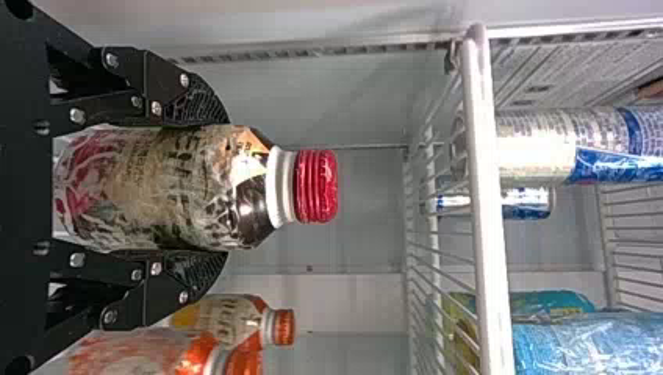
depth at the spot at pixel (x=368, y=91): 31 cm
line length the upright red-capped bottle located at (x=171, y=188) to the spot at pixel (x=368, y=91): 22 cm
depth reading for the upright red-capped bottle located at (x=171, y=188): 14 cm
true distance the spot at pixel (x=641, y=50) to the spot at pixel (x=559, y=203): 31 cm
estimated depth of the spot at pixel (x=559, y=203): 51 cm
